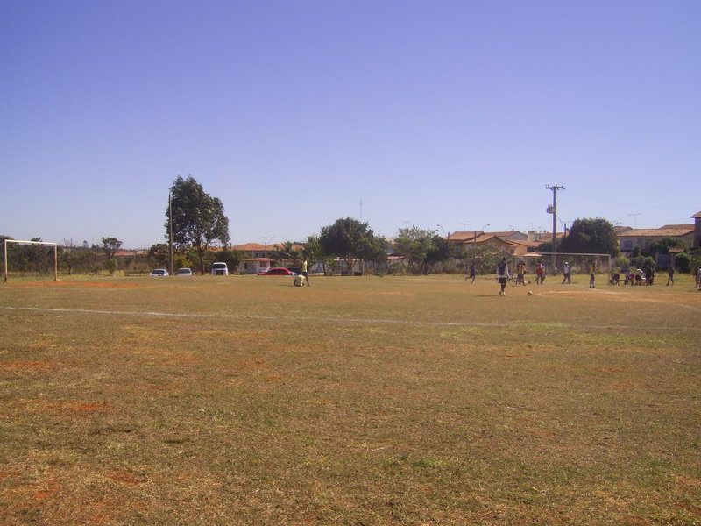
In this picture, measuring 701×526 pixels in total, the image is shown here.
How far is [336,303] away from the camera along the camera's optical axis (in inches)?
867

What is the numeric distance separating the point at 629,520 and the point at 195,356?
7.35m

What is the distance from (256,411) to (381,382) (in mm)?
2160

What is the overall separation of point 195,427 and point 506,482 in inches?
116

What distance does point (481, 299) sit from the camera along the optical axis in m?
26.0

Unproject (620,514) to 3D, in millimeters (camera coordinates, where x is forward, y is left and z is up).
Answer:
(4012, -1835, -1704)

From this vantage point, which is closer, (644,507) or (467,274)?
(644,507)

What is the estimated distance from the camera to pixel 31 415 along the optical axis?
19.7 ft

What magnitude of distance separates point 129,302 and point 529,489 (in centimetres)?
1875

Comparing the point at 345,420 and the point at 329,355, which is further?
the point at 329,355

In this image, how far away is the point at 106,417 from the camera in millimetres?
5965

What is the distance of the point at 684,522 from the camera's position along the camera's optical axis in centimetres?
391

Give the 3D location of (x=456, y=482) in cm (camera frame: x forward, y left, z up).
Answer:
(447, -81, -166)

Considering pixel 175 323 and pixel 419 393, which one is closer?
pixel 419 393

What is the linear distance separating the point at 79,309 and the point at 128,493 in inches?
582

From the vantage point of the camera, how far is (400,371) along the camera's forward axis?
8859 mm

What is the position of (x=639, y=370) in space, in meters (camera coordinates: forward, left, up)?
(9.26, -4.52, -1.68)

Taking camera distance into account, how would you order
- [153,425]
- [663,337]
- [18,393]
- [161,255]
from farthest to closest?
[161,255] > [663,337] > [18,393] > [153,425]

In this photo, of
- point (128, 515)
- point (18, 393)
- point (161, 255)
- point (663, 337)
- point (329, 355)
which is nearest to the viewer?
point (128, 515)

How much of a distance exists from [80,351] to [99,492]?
20.8 feet

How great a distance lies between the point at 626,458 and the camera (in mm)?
5082

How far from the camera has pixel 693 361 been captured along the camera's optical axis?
10.0 metres

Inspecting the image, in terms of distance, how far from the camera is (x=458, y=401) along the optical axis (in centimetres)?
701
